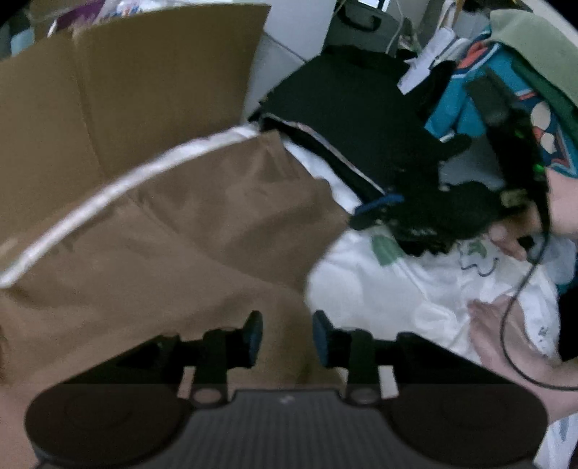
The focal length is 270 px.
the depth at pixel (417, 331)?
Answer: 9.6 inches from the camera.
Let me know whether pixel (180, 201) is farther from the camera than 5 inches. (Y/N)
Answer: Y
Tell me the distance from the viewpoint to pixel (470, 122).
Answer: I'd say 14.2 inches.
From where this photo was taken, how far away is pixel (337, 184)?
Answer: 13.1 inches or so.
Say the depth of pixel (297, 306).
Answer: It's about 9.2 inches away.
